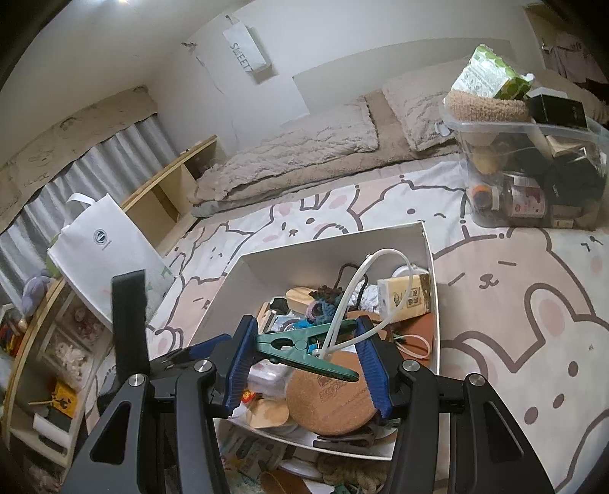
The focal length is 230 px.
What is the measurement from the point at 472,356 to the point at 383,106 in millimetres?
929

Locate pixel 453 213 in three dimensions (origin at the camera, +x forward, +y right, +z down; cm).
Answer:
(40.2, 29.7, -9.7)

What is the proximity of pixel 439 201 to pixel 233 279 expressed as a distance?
1.474 ft

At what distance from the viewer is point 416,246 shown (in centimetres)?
29.3

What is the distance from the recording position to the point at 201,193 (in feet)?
3.146

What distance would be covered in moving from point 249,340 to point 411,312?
22.9 centimetres

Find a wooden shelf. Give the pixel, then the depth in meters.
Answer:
(179, 182), 1.015 meters

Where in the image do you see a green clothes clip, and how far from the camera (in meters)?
(297, 342), 0.106 meters

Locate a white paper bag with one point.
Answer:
[103, 258]

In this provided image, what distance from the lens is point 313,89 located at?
0.898 meters

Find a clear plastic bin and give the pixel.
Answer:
(533, 159)

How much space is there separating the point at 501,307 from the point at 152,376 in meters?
0.396

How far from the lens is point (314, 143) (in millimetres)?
764

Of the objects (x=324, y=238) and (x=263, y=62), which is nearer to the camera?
(x=324, y=238)

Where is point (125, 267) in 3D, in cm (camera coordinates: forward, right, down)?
(50.9, -50.2, 1.7)

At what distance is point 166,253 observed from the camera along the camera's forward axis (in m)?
0.875

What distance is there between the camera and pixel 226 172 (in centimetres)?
86.3

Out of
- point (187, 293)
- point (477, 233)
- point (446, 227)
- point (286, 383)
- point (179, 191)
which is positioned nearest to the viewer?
point (286, 383)

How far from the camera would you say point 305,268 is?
38.4 cm

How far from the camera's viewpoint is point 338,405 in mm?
187

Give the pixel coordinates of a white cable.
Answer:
(358, 281)

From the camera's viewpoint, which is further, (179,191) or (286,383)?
(179,191)
